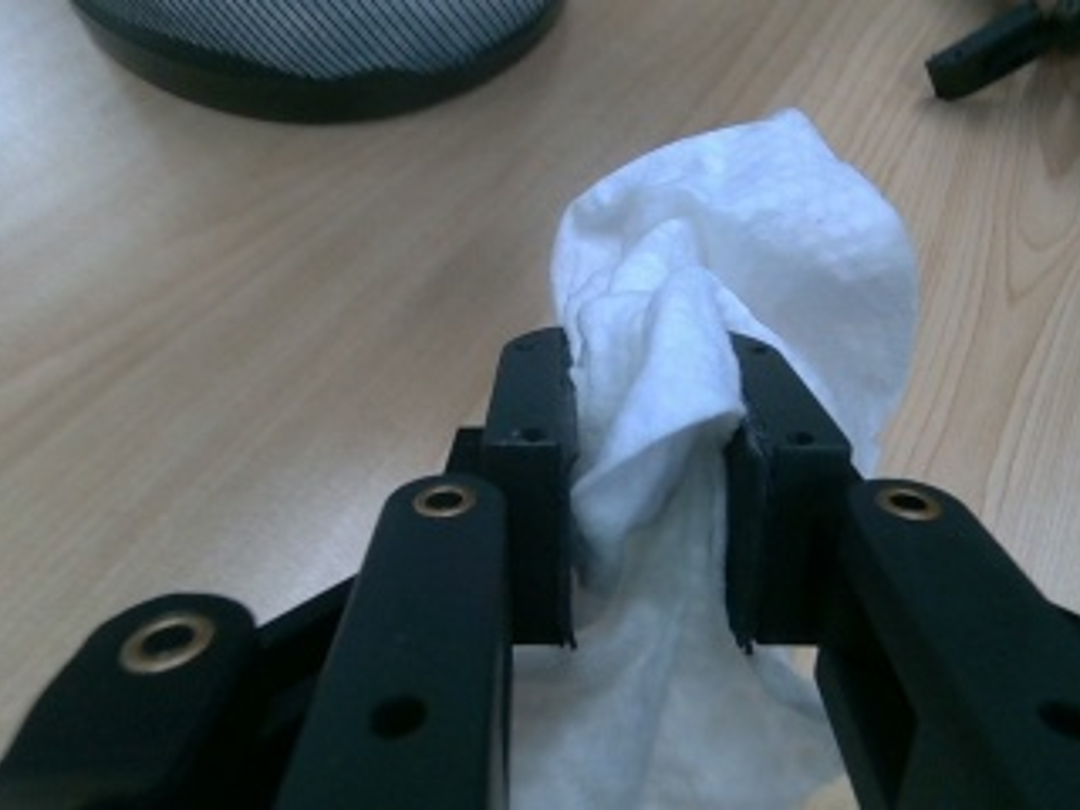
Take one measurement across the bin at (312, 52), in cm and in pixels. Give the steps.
Actual size ≈ 13.1 cm
Opposite edges: (119, 62), (514, 62)
Size in pixels = 514 − 119 = 395 px
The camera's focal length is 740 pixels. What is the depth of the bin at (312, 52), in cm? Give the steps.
Distance = focal length × actual size ÷ size in pixels = 740 × 13.1 ÷ 395 = 24.5 cm
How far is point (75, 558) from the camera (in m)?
0.175
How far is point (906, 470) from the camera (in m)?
0.217
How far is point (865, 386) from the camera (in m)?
0.133
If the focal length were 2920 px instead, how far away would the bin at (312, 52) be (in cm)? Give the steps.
Distance = focal length × actual size ÷ size in pixels = 2920 × 13.1 ÷ 395 = 96.8 cm
